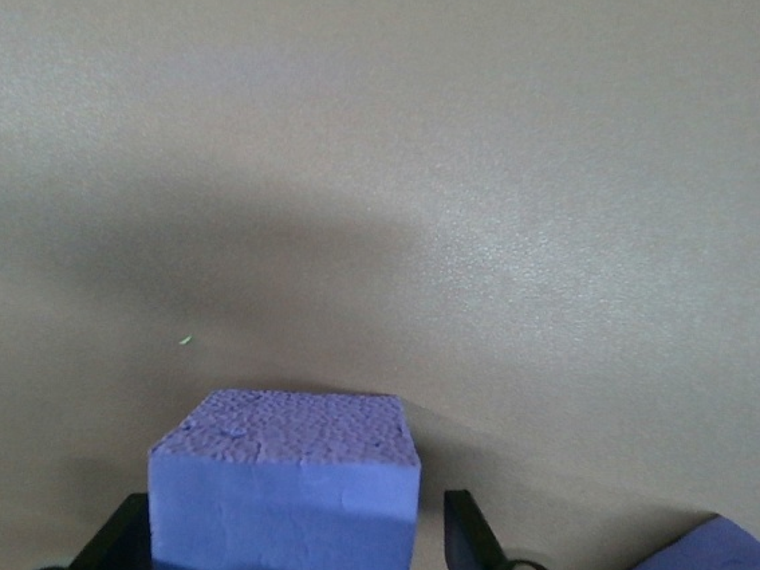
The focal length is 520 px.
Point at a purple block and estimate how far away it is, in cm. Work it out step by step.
Pixel: (286, 491)
Edge pixels: (150, 510), (416, 510)
Apparent span = 416 - 150 = 266 px
Real span ≈ 5.7 cm
Distance = focal length * real span / apparent span = 520 * 5.7 / 266 = 11.1 cm
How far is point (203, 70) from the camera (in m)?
0.159
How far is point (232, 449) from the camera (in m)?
0.117
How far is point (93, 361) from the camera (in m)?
0.171
